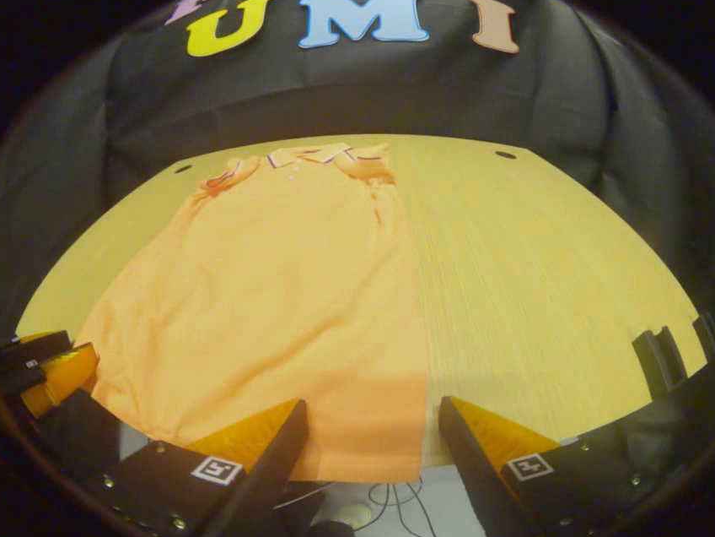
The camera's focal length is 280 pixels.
### Next: depth of the spot at pixel (185, 260) minus depth of the spot at pixel (310, 366). Answer in mm. No need to be exact. Say it as you would aloud.
Ninety-five millimetres.

### For the spot at pixel (571, 357) and the spot at pixel (546, 137), whose distance to the camera is larger?
The spot at pixel (546, 137).

### What's the distance between the spot at pixel (546, 137) and the spot at pixel (218, 371) (mm)? No need to be exact. Say it as you would aloud.
Nine hundred twenty-eight millimetres.

### the depth at the spot at pixel (218, 371) (mm)? No need to be exact. Say it as you would aloud.
One hundred fifty-nine millimetres.

### The spot at pixel (491, 117) is how far from the camera (mm)? No need to be exact. Say it as you would aloud.
Five hundred seventy-one millimetres.

### is the spot at pixel (392, 448) further away than 67 millimetres from cam
Answer yes or no.
Yes.

